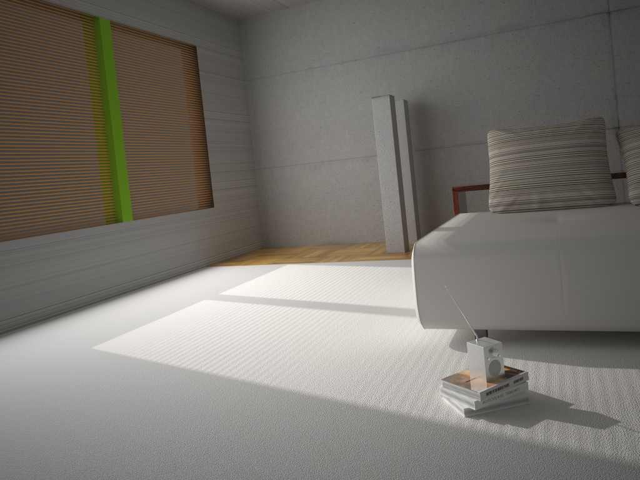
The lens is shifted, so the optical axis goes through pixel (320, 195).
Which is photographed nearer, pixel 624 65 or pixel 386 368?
pixel 386 368

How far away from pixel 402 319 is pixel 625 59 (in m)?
4.27

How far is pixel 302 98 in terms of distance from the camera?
7263 millimetres

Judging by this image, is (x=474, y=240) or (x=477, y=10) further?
(x=477, y=10)

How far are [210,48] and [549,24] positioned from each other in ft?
12.9

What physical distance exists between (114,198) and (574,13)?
514 cm

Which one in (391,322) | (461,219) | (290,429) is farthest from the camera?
(461,219)

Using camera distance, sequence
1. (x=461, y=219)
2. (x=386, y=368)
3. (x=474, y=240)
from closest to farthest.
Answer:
(x=386, y=368)
(x=474, y=240)
(x=461, y=219)

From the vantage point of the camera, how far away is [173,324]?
3.78m

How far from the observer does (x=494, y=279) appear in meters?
2.60

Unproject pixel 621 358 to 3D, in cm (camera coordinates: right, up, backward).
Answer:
(128, -69, -235)

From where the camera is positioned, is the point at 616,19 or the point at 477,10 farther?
the point at 477,10

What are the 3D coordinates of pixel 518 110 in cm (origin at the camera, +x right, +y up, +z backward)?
(224, 96, -624)

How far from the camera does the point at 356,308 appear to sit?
12.1 ft

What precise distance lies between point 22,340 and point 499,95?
5.25 m

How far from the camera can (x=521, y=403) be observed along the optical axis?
2009 millimetres

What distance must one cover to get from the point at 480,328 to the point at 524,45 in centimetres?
446

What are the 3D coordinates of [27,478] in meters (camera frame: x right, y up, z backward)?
(-0.98, -0.95, -1.85)

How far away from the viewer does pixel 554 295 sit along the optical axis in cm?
251

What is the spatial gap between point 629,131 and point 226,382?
3077 mm

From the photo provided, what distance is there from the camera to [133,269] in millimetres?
5307

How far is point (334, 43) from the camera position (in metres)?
7.04

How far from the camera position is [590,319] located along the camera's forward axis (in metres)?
2.45
